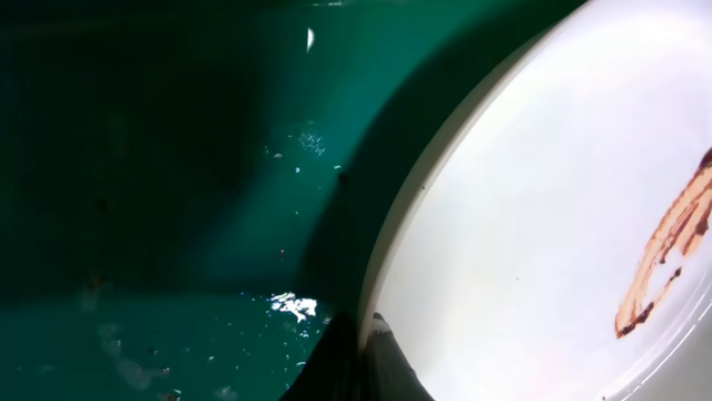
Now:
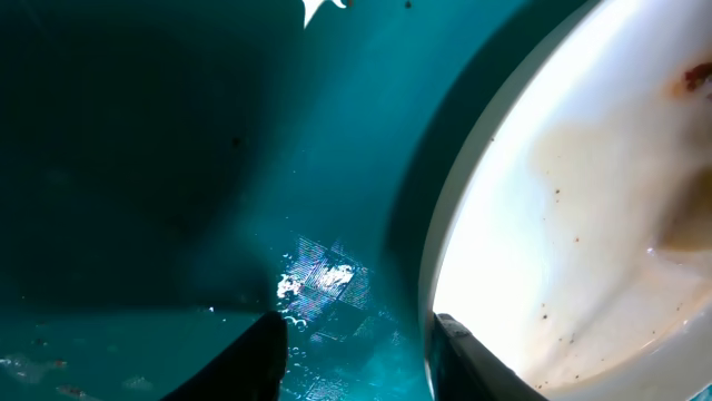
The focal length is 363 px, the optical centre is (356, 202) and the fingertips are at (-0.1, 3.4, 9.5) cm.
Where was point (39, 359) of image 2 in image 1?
[149, 366]
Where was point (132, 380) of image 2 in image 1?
[222, 389]
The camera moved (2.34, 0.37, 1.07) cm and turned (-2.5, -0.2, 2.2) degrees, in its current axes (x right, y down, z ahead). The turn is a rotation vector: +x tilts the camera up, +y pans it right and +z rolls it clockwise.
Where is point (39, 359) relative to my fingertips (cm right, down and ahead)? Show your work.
Same point in image 1: (149, 366)
Lens distortion: small
Without the rotation = (149, 366) rotated by (2.5, 0.2, -2.2) degrees = (161, 355)
Disparity in x = 161 − 39 = 122 px
Pixels from centre = 161 − 356 = -195 px
Depth = (focal length × move right − pixels from centre × move ahead) ÷ disparity = (363 × 2.34 − (-195) × 1.07) ÷ 122 = (849.42 − (-208.65)) ÷ 122 = 1058.07 ÷ 122 = 8.7 cm
Right of the camera = (x − centre x) × depth ÷ focal length = (39 − 356) × 8.7 ÷ 363 = -7.6 cm
Down from the camera = (y − centre y) × depth ÷ focal length = (359 − 202) × 8.7 ÷ 363 = 3.8 cm
From the fingertips = (right, down, depth) − fingertips = (-7.6, 3.8, 8.7) − (-0.1, 3.4, 9.5) = (-7.5, 0.4, -0.8) cm
Between the fingers? no
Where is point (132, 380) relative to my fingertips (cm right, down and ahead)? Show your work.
Same point in image 1: (222, 389)
Lens distortion: small
Without the rotation = (222, 389) rotated by (2.5, 0.2, -2.2) degrees = (233, 374)
Disparity in x = 233 − 132 = 101 px
Pixels from centre = 233 − 356 = -123 px
Depth = (focal length × move right − pixels from centre × move ahead) ÷ disparity = (363 × 2.34 − (-123) × 1.07) ÷ 101 = (849.42 − (-131.61)) ÷ 101 = 981.03 ÷ 101 = 9.7 cm
Right of the camera = (x − centre x) × depth ÷ focal length = (132 − 356) × 9.7 ÷ 363 = -6.0 cm
Down from the camera = (y − centre y) × depth ÷ focal length = (380 − 202) × 9.7 ÷ 363 = 4.8 cm
From the fingertips = (right, down, depth) − fingertips = (-6.0, 4.8, 9.7) − (-0.1, 3.4, 9.5) = (-5.9, 1.4, 0.2) cm
Between the fingers? no
